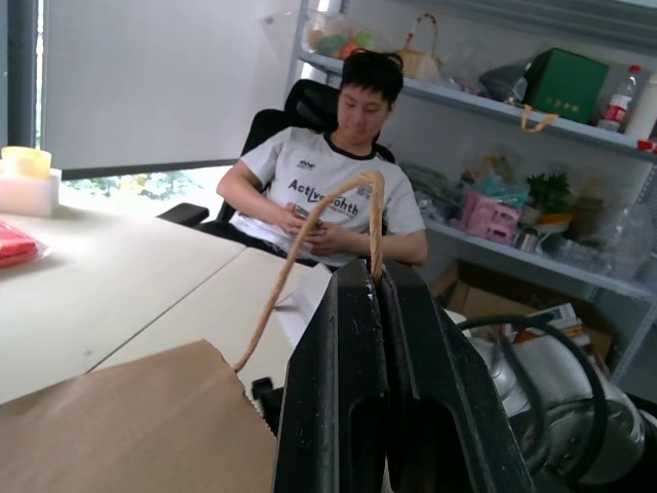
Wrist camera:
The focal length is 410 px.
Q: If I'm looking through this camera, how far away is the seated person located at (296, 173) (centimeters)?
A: 116.2cm.
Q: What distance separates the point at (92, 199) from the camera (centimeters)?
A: 72.5cm.
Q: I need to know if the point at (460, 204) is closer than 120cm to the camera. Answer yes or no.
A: No.
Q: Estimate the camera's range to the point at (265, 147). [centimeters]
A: 119.2cm.
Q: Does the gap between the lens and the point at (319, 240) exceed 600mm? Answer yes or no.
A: Yes.
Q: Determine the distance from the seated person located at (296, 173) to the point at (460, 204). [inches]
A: 28.9in.
